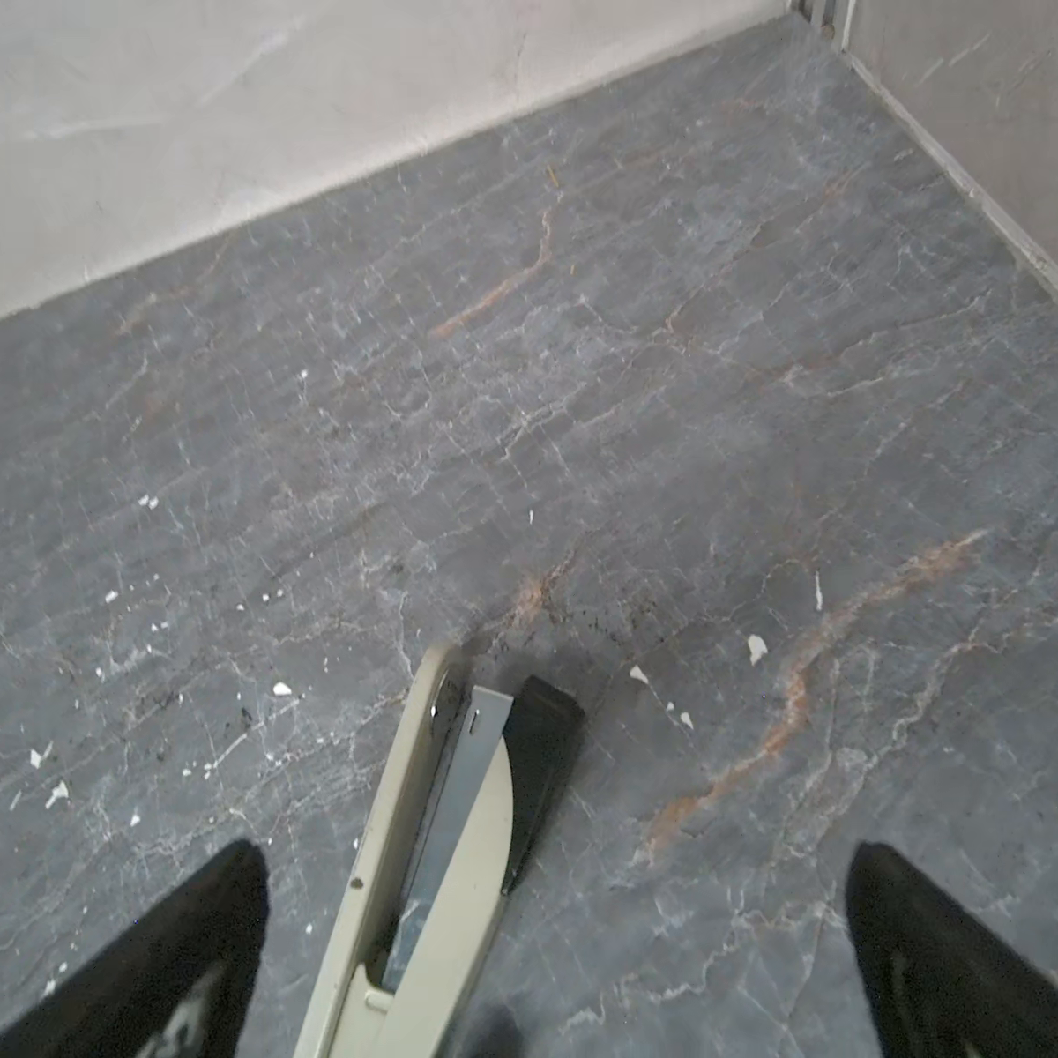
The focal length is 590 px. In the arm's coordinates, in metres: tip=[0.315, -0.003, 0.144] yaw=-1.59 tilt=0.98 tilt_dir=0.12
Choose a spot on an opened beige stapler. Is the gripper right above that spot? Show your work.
Opened beige stapler: pixel (449, 825)
Where the gripper would land: (632, 870)
Error right in the image: about -0.059 m
Error up in the image: about 0.014 m
Image right, in the arm's axes = (cos(yaw), sin(yaw)) = (cos(-1.59), sin(-1.59)) = (-0.019, -1.000)
Image up, in the arm's axes = (-sin(yaw), cos(yaw)) = (1.000, -0.019)
Move = error right * image right + error up * image up = -0.059 * (-0.019, -1.000) + 0.014 * (1.000, -0.019) = (0.015, 0.059) m
Goal = tip + move = (0.315, -0.003) + (0.015, 0.059) = (0.330, 0.056) m
Length of the move = sqrt(0.015^2 + 0.059^2) = 0.061 m
Lined up (within 0.02 m)? 0.061 >= 0.02, so no
